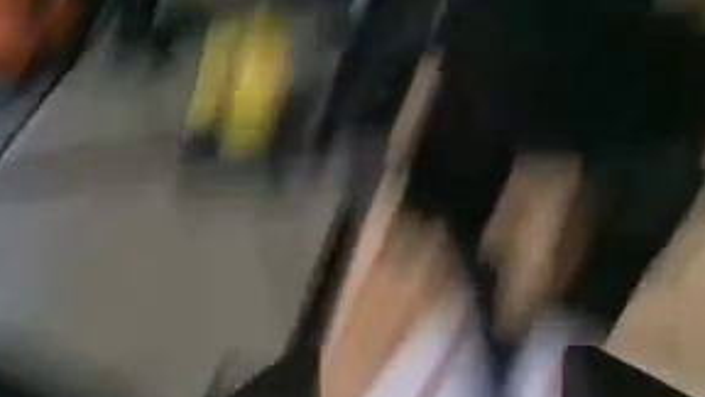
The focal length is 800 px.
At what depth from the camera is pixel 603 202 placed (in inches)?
7.31

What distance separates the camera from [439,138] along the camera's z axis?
0.194m

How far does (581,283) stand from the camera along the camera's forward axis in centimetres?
19.4

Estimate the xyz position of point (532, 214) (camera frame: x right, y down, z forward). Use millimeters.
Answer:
(43, 4, 190)

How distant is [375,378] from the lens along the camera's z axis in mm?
302

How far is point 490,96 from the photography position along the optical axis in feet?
0.614

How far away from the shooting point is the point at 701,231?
295 millimetres

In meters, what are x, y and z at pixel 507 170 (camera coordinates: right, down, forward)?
(0.037, -0.006, 0.189)

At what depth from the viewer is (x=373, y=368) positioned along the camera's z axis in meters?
0.306

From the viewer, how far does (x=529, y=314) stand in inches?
7.82

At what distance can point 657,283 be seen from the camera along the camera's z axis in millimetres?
285
